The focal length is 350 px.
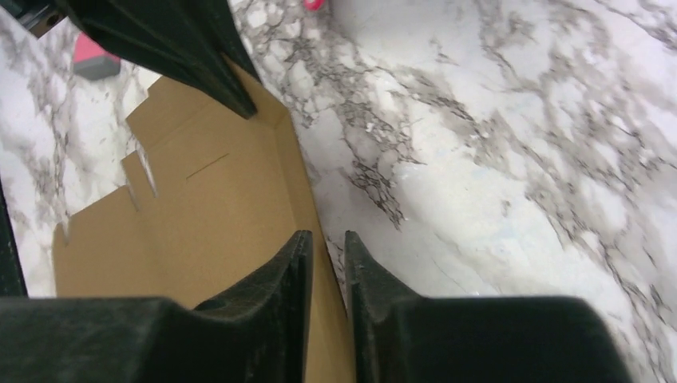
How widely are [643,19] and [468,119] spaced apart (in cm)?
14.9

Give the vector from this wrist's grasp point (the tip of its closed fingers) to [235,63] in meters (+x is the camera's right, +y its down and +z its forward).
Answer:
(-0.044, -0.080, 0.012)

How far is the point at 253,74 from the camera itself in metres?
0.167

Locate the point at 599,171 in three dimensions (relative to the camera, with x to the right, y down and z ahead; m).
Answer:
(0.192, -0.016, 0.254)

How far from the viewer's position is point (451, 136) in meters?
0.284

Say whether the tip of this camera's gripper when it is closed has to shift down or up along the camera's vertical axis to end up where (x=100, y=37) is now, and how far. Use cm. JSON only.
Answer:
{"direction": "up", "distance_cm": 9.0}

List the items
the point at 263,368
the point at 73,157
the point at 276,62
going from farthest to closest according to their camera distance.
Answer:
the point at 73,157 > the point at 276,62 > the point at 263,368

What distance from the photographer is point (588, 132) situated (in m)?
0.260

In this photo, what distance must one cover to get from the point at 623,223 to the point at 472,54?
17.3 centimetres

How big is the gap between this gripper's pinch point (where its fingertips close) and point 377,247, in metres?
0.142

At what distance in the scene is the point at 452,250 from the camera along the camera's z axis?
27.0 centimetres

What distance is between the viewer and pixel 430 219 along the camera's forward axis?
0.910 ft

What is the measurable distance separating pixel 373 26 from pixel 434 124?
4.42 inches

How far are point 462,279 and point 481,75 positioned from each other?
16.8cm

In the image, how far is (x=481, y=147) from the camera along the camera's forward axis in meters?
0.277

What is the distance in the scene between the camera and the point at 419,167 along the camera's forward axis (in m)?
0.287

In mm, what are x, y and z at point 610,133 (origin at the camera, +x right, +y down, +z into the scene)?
(202, -45, 256)

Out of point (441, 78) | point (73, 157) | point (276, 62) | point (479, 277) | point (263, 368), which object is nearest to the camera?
point (263, 368)

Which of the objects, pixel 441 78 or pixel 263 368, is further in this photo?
pixel 441 78

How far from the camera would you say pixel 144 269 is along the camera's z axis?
0.311 metres

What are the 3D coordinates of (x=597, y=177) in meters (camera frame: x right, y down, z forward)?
(0.190, -0.012, 0.253)

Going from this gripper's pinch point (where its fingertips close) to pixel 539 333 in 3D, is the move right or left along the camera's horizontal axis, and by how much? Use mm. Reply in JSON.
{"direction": "right", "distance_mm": 23}

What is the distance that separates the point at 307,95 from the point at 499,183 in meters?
0.184

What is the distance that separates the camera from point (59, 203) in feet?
1.237

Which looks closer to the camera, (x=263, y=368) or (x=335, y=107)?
(x=263, y=368)

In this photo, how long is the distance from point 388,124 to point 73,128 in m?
0.359

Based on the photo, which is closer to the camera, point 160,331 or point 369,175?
point 160,331
